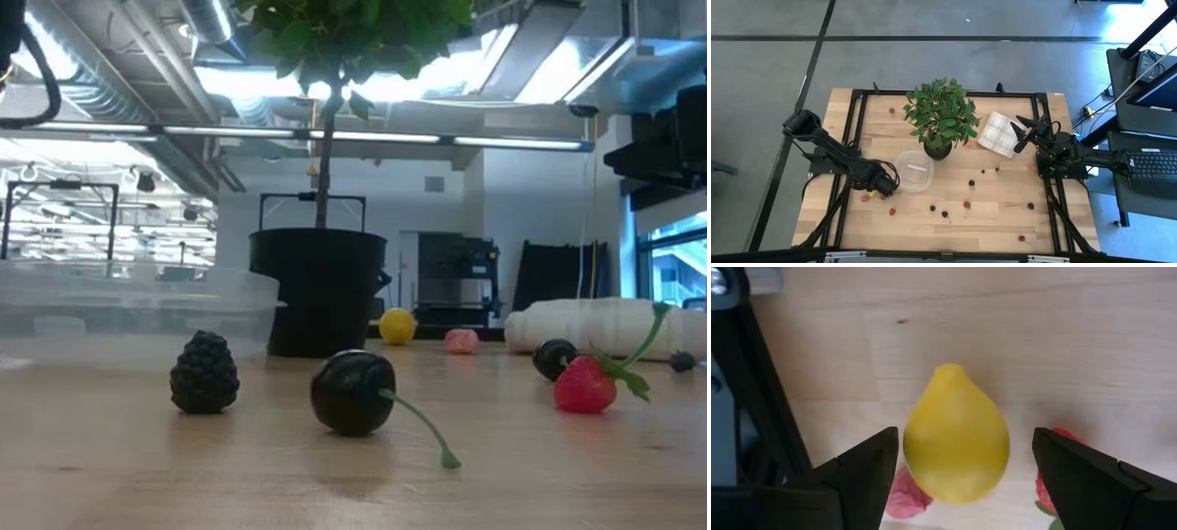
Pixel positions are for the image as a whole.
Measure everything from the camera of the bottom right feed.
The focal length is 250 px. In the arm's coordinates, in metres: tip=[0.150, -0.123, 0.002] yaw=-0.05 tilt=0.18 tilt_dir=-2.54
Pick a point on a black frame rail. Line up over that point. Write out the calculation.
Black frame rail: pixel (724, 406)
Where the gripper would land: (959, 436)
Offset right in the picture: about -0.111 m
Offset up in the picture: about 0.009 m
Picture right, in the arm's axes = (cos(yaw), sin(yaw)) = (cos(-0.05), sin(-0.05)) = (0.999, -0.050)
Picture up, in the arm's axes = (-sin(yaw), cos(yaw)) = (0.050, 0.999)
Move = offset right * picture right + offset up * picture up = -0.111 * (0.999, -0.050) + 0.009 * (0.050, 0.999) = (-0.110, 0.015) m
Target = tip + move = (0.150, -0.123) + (-0.110, 0.015) = (0.040, -0.108) m
Length of the move = sqrt((-0.110)^2 + 0.015^2) = 0.111 m
Lined up before moving (within 0.02 m)? 0.111 >= 0.02, so no
